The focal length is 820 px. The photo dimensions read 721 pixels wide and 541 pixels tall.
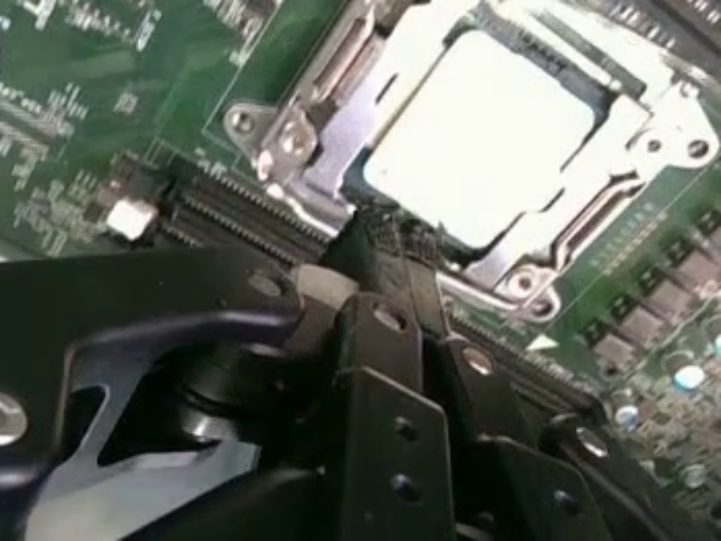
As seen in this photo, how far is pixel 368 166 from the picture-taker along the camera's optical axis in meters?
0.194

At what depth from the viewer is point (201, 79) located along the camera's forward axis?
19.1 cm

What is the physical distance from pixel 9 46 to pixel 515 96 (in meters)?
0.116

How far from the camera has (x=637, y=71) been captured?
18.9 cm

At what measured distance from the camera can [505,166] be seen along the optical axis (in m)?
0.195

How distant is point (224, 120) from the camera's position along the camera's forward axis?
7.67 inches

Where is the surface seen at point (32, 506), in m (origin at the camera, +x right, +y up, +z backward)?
(-0.029, -0.021, -0.069)

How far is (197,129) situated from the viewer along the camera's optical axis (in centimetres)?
19.7

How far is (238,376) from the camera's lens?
0.107 meters

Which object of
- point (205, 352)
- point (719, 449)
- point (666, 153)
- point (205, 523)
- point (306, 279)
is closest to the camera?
point (205, 523)

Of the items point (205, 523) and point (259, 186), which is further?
point (259, 186)

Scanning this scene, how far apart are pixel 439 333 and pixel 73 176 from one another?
0.383 ft

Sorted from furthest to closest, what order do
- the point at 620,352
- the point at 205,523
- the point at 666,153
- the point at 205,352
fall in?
the point at 620,352, the point at 666,153, the point at 205,352, the point at 205,523

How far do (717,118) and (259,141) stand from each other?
108 mm

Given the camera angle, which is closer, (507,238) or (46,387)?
(46,387)

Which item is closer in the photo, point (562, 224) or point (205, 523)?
point (205, 523)

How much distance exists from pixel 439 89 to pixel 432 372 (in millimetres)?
84

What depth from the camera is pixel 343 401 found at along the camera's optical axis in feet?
0.307

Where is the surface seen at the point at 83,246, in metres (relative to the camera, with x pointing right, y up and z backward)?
(-0.073, 0.006, -0.214)

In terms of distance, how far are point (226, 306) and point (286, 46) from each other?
10.2 cm

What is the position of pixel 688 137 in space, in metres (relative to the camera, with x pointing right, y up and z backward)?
(0.078, 0.031, -0.199)

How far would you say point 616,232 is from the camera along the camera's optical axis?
0.213 m

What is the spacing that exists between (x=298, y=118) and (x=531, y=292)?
0.076 metres
